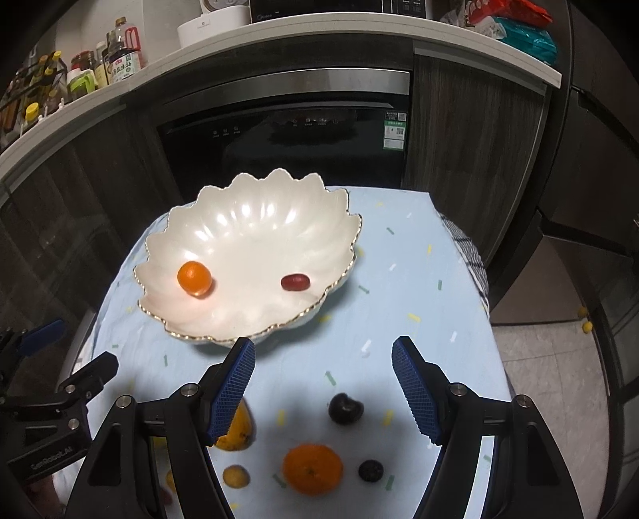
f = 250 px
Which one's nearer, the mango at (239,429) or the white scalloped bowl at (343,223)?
mango
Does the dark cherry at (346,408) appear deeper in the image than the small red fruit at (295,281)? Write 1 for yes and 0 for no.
0
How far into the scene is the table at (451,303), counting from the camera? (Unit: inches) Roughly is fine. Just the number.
10
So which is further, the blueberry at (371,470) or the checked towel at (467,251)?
checked towel
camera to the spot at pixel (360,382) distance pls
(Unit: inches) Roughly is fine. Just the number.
8
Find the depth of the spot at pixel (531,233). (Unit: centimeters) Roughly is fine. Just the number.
45
